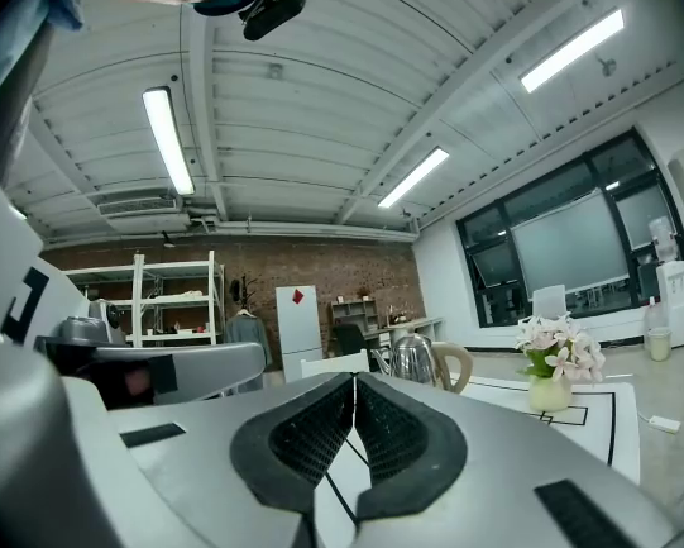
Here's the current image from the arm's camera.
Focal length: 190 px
Q1. How far is the kettle at pixel (419, 362) from me, looking through this camera, in feet?
A1. 1.3

Q2. What's the spatial distance between the spot at pixel (414, 151) and the kettle at pixel (419, 362), in feet?
A2. 8.3

Q3. how far the spot at pixel (391, 158) from the spot at pixel (292, 176)
(Unit: feet)
A3. 4.2

Q4. Which sits closer to the camera, the spot at pixel (391, 158) or the spot at pixel (503, 318), in this frame?
A4. spot at pixel (391, 158)

Q5. What's the depth of the spot at pixel (462, 290) in this frame, in feet?
A5. 10.2

Q6. Please tell me the depth of the spot at pixel (417, 290) as seen from the camera. (Unit: feet)
A6. 13.1

Q7. Any idea how far the spot at pixel (503, 318) is from the spot at pixel (417, 290), in feet?
A7. 6.0

Q8. What's the range from the camera to the spot at pixel (292, 176), in feet?
A8. 7.7

